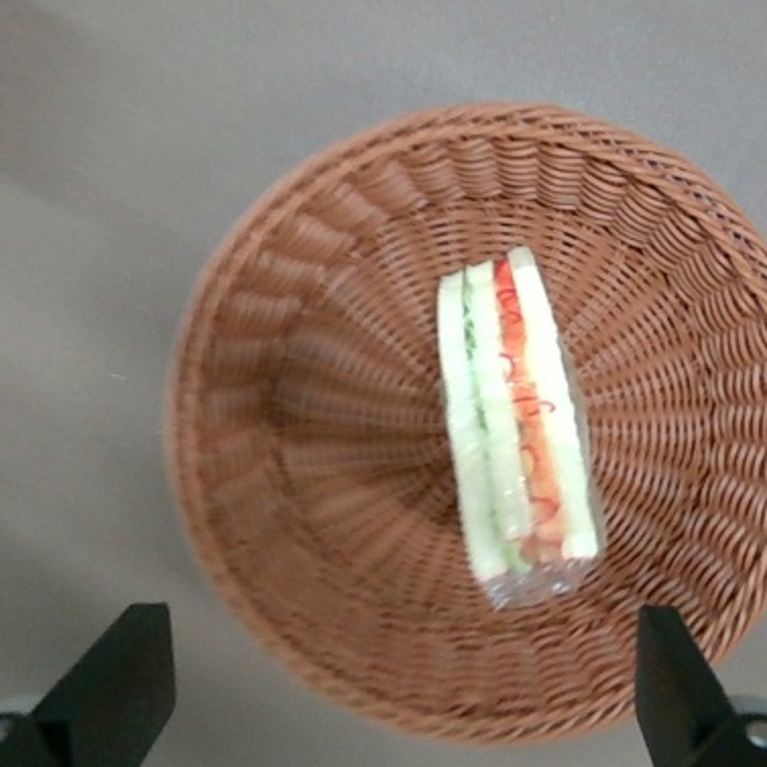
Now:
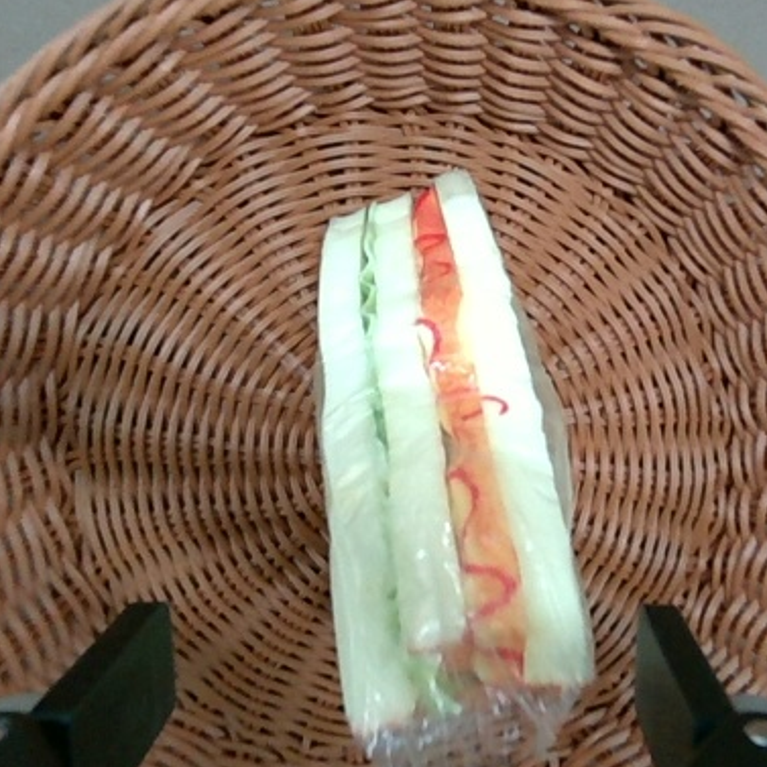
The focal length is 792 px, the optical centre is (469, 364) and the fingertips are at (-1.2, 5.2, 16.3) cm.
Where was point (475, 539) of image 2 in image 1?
[536, 483]
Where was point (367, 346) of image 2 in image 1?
[471, 370]
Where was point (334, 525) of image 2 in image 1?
[459, 476]
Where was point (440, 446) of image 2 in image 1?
[516, 432]
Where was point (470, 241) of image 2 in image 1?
[531, 299]
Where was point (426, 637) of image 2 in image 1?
[511, 533]
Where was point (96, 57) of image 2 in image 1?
[300, 196]
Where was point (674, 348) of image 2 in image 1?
[671, 351]
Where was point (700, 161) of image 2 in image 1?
[681, 234]
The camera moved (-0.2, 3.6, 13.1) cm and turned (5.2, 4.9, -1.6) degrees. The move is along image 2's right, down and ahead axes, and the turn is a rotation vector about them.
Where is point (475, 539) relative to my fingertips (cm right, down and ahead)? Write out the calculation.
Same point in image 1: (536, 483)
Lens distortion: small
Corrected for the turn = (536, 483) rotated by (-5.2, -4.9, 1.6) degrees = (464, 558)
Parallax in y = 558 - 539 = 19 px
Pixels from centre = 558 - 364 = 194 px
Depth = (focal length * move down - pixels from centre * move ahead) / parallax = (792 * 3.6 - 194 * 13.1) / 19 = (2851.2 - 2541.4) / 19 = 309.8 / 19 = 16.3 cm
Right of the camera = (x - centre x) * depth / focal length = (475 - 469) * 16.3 / 792 = 0.1 cm
Down from the camera = (y - centre y) * depth / focal length = (539 - 364) * 16.3 / 792 = 3.6 cm
From the fingertips = (right, down, depth) - fingertips = (0.1, 3.6, 16.3) - (-1.2, 5.2, 16.3) = (1.3, -1.6, 0.0) cm
Between the fingers? maybe
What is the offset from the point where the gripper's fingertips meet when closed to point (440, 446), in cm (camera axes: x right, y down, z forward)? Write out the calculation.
Same point in image 1: (516, 432)
Lens distortion: small
Corrected for the turn = (516, 432) rotated by (-5.2, -4.9, 1.6) degrees = (445, 505)
Parallax in y = 505 - 446 = 59 px
Pixels from centre = 505 - 364 = 141 px
Depth = (focal length * move down - pixels from centre * move ahead) / parallax = (792 * 3.6 - 141 * 13.1) / 59 = (2851.2 - 1847.1) / 59 = 1004.1 / 59 = 17.0 cm
Right of the camera = (x - centre x) * depth / focal length = (440 - 469) * 17.0 / 792 = -0.6 cm
Down from the camera = (y - centre y) * depth / focal length = (446 - 364) * 17.0 / 792 = 1.8 cm
From the fingertips = (right, down, depth) - fingertips = (-0.6, 1.8, 17.0) - (-1.2, 5.2, 16.3) = (0.6, -3.4, 0.7) cm
Between the fingers? no
